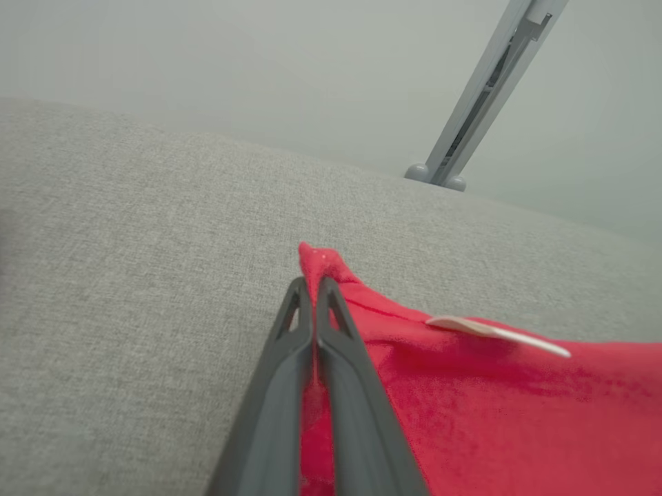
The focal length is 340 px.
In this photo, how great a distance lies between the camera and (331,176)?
0.901 ft

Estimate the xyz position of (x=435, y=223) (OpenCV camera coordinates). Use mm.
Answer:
(78, -18, 257)

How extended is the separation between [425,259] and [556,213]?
0.62 m

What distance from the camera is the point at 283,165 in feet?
0.88

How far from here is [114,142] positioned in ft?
0.76

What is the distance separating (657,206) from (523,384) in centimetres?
78.4

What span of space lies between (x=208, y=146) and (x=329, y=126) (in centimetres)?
36.1

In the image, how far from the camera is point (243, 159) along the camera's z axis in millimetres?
262

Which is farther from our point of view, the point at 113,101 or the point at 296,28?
the point at 113,101

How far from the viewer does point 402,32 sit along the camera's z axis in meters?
0.50

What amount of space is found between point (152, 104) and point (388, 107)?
1.282ft

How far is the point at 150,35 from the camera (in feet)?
1.61

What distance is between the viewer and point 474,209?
11.87 inches

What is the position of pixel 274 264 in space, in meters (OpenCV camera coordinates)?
(-0.029, 0.009, 0.177)

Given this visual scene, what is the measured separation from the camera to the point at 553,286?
22.9 cm

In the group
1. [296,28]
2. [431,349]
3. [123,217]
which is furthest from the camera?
[296,28]

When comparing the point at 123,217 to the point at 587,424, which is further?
the point at 123,217
